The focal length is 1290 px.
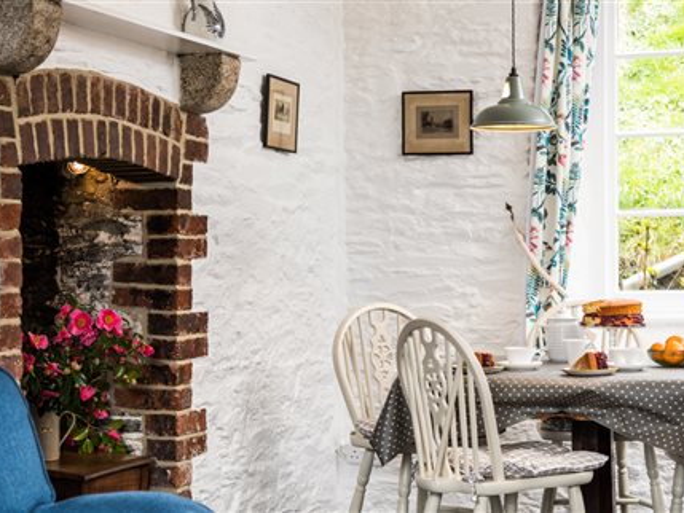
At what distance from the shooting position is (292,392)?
5683 mm

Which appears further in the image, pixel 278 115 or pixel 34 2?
pixel 278 115

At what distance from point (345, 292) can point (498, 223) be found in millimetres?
818

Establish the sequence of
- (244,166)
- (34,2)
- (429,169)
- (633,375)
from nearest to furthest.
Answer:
(34,2), (633,375), (244,166), (429,169)

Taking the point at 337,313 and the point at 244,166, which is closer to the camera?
the point at 244,166

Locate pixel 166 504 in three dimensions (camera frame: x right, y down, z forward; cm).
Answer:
(-39, 55, 284)

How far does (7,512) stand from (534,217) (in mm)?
3552

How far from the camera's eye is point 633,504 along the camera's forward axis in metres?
5.31

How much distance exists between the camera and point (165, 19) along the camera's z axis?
15.1ft

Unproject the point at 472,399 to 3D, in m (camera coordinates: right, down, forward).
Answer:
(0.40, 0.44, 3.99)

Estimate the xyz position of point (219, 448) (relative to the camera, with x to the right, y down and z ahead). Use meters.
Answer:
(-0.47, 0.74, 4.97)

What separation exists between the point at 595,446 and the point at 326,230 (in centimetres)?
195

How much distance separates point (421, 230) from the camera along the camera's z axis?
243 inches

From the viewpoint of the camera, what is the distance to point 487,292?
6.07m

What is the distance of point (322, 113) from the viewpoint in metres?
6.02

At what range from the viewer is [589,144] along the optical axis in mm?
6096

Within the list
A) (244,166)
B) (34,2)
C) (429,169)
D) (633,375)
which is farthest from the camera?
(429,169)

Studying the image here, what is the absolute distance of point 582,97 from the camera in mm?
5865

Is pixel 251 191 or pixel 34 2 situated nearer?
pixel 34 2

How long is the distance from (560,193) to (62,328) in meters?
2.48

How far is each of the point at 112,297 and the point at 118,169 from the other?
51cm

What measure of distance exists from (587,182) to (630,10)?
84 cm

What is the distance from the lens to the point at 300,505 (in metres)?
5.73
